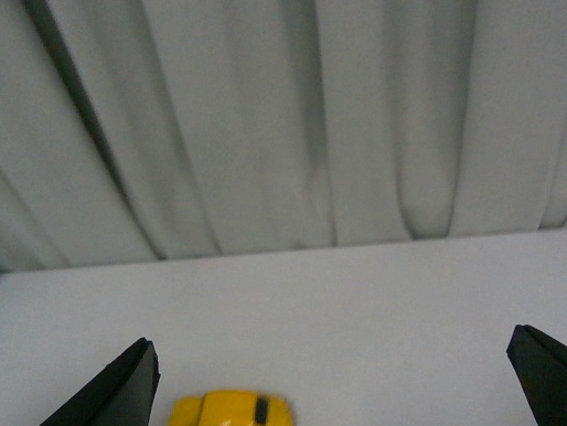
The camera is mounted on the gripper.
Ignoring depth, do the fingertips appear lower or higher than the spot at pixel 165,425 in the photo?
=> Higher
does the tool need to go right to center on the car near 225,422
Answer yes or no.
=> No
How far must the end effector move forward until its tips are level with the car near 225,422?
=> 5.4in
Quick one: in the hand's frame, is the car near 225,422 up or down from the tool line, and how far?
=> Down by 8.1in
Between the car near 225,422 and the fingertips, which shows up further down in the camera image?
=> The car near 225,422
